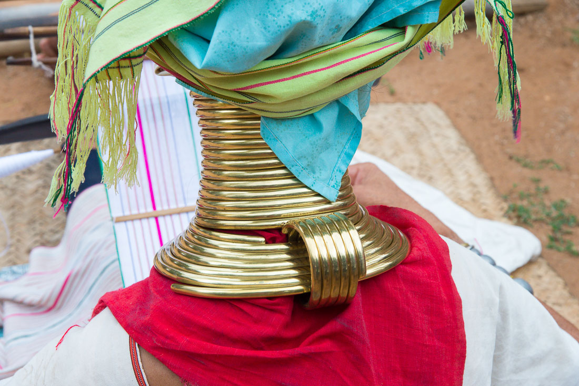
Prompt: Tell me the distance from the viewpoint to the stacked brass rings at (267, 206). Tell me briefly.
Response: In this image, the depth of the stacked brass rings at (267, 206) is roughly 24.9 inches.

